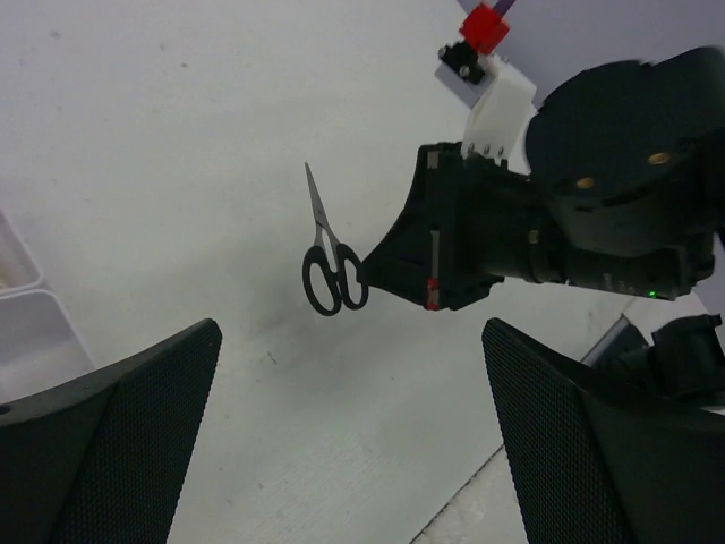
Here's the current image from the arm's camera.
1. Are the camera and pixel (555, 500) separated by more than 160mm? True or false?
false
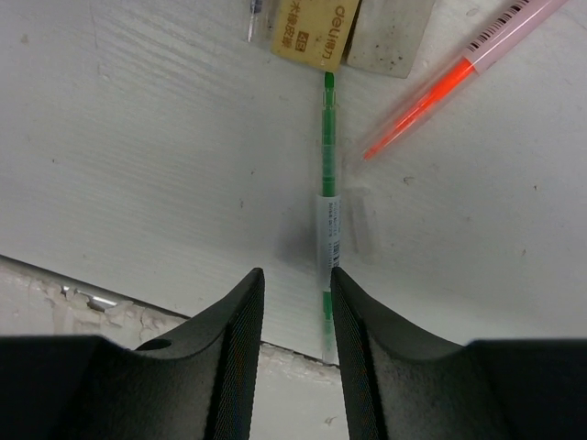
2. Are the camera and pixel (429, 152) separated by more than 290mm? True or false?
false
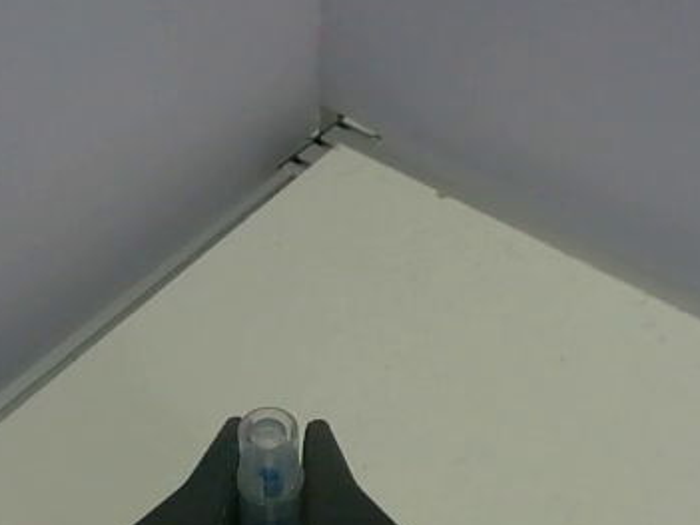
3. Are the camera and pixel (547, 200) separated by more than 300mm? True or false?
true
